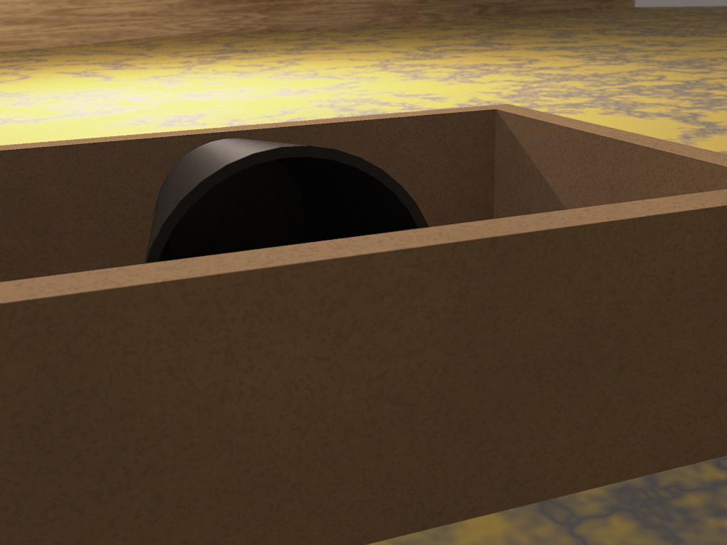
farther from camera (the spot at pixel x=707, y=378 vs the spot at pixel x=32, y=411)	spot at pixel x=707, y=378
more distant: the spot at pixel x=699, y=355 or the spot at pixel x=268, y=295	spot at pixel x=699, y=355
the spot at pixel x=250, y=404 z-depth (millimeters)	178
